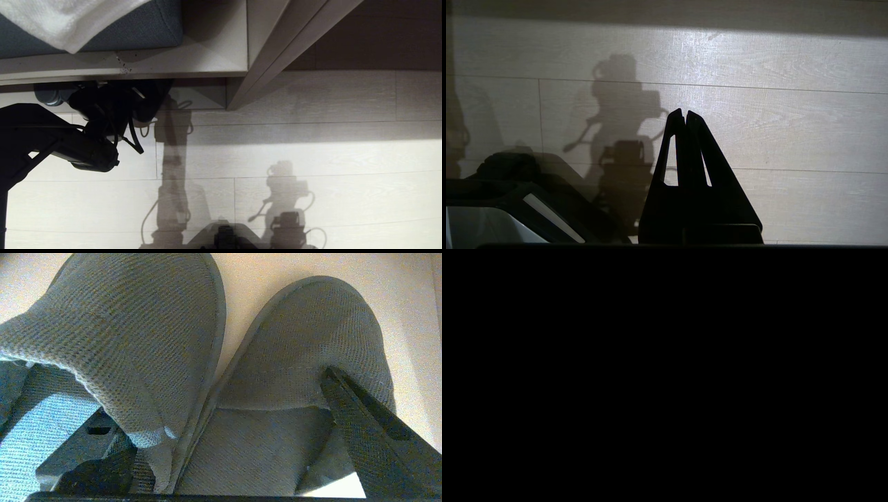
Need depth of the spot at pixel (287, 371) from the camera. Round it. Answer in a sentence.
It's 0.14 metres away.
Looking at this photo, what's the depth of the spot at pixel (296, 349)? Round it. Answer in a sentence.
I'd say 0.14 metres.
